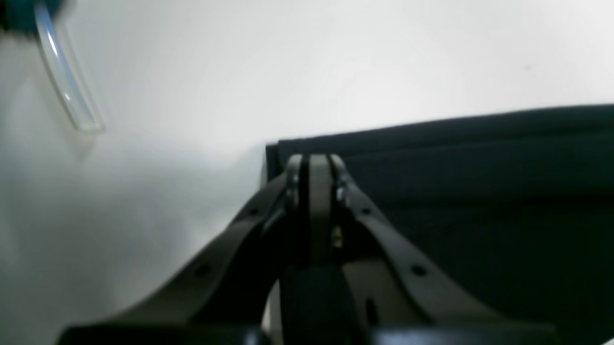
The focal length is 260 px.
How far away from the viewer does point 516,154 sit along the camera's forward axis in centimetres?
16.6

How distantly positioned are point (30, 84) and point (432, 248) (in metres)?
0.34

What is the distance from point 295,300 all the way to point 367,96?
0.15 m

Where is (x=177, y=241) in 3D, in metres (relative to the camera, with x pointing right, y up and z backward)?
(-0.102, -0.050, -0.198)

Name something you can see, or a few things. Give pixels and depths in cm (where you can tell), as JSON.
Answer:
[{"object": "clear tube", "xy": [66, 86]}, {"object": "T-shirt", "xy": [479, 191], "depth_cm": 16.7}]

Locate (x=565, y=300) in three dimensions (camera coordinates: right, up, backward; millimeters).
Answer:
(160, -79, -162)

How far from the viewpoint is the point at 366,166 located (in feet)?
0.56

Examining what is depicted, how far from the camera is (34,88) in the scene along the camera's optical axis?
0.21 meters

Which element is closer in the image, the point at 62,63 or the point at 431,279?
the point at 431,279

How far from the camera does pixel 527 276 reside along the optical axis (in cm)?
16.4

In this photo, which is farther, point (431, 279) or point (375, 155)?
point (375, 155)

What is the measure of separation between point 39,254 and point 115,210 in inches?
2.88

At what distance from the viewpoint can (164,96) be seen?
0.20m

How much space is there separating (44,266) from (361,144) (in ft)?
0.87

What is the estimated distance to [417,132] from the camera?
17.6cm

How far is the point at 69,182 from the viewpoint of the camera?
8.08 inches

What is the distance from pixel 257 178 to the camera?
19.7cm
